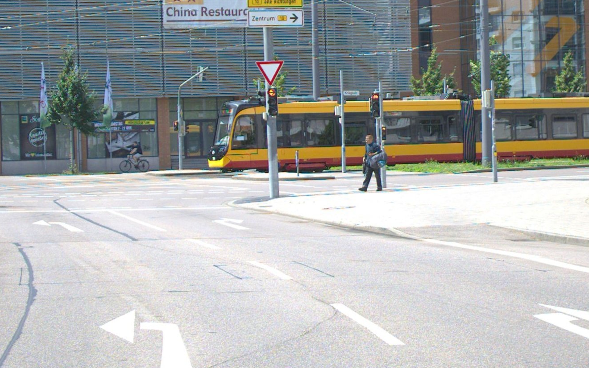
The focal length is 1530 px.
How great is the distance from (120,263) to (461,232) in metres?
8.04

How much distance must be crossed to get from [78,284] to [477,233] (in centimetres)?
1062

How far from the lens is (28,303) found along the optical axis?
606 inches

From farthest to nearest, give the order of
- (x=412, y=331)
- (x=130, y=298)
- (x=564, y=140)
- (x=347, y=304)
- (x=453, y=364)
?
(x=564, y=140) → (x=130, y=298) → (x=347, y=304) → (x=412, y=331) → (x=453, y=364)

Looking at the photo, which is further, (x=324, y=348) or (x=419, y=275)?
(x=419, y=275)

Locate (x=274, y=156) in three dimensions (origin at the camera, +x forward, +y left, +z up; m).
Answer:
(70.26, 0.93, 1.23)

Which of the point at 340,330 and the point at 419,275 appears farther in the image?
the point at 419,275

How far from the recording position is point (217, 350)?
11599mm

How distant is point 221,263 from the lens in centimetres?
2067

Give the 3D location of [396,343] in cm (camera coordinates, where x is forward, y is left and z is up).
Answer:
(1201, -80, -124)

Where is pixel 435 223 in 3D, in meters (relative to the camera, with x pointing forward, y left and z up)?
(28.73, -2.65, -0.74)

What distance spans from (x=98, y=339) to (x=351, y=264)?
8110 mm

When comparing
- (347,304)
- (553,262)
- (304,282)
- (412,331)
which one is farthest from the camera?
(553,262)

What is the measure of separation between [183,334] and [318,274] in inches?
243

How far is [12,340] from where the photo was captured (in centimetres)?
1237

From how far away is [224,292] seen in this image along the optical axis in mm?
16460

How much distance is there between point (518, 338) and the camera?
40.0ft

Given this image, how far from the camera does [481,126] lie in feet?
246

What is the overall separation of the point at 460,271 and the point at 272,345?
23.9ft

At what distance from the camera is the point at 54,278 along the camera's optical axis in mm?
18493

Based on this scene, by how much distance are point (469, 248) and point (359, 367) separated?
1316 cm

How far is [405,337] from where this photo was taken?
12.3 meters
